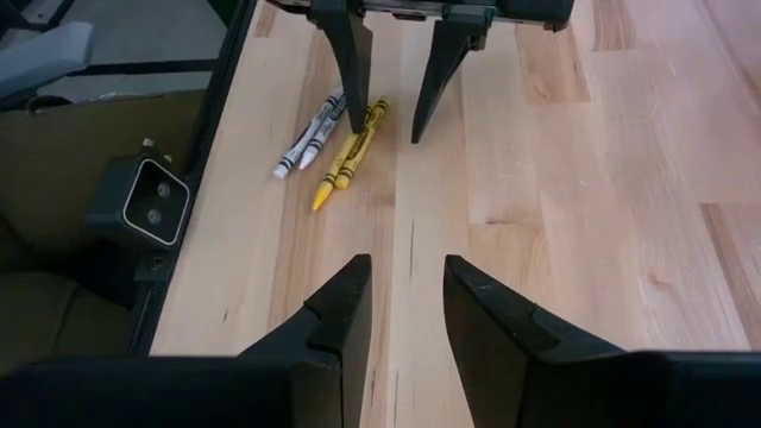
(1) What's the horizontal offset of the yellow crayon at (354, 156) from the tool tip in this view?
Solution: 2.6 centimetres left
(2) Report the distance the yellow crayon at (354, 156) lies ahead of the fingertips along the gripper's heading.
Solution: approx. 16.0 centimetres
